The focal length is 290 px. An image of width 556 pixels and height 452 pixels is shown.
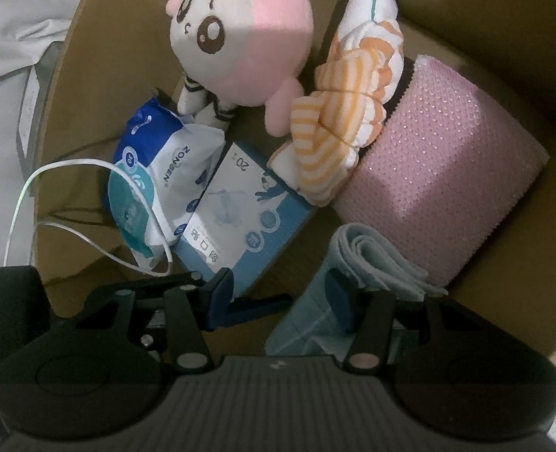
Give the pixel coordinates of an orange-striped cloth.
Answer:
(344, 124)

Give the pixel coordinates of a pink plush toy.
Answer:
(243, 34)

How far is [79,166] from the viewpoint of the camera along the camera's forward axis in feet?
0.644

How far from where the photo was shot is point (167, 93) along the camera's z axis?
0.722ft

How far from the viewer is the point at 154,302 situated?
0.283ft

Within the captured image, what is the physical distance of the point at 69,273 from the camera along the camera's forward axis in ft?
0.834

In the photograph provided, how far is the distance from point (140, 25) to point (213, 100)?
0.085 meters

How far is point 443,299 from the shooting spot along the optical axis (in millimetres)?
80

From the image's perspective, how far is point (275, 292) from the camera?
0.238 metres

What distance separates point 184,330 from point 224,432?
0.035 metres

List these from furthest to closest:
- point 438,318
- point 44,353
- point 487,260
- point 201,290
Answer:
point 487,260 > point 201,290 > point 438,318 > point 44,353

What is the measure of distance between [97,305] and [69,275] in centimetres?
24.8

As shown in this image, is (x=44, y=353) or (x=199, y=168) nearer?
(x=44, y=353)

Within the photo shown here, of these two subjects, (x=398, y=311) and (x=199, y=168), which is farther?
(x=199, y=168)

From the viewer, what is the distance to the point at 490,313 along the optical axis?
10.7 centimetres

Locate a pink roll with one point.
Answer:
(446, 171)

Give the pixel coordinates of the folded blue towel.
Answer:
(352, 273)

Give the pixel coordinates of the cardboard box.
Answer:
(508, 27)

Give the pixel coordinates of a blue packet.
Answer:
[243, 218]

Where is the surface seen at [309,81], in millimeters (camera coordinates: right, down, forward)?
(22, -98, 180)

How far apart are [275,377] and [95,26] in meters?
0.221

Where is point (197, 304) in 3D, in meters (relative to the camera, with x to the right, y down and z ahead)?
(-0.027, 0.027, 0.095)

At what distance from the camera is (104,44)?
0.148 meters
